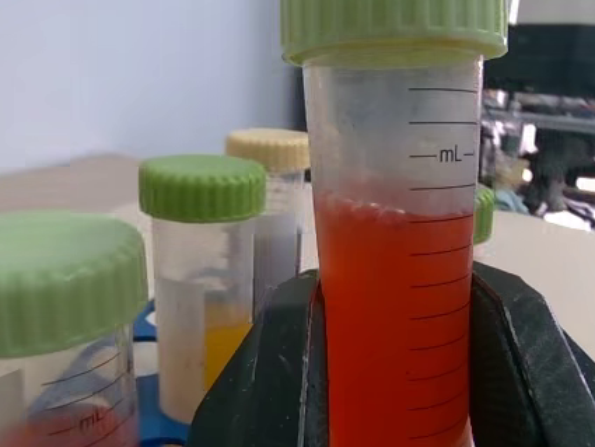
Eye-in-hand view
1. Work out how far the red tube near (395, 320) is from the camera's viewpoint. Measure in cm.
7.9
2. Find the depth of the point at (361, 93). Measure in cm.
7.7
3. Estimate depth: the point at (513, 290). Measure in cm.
8.0
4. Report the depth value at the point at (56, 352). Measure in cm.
8.4
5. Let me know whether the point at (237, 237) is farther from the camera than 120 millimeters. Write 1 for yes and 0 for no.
1
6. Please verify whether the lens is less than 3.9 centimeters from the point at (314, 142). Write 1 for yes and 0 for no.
0
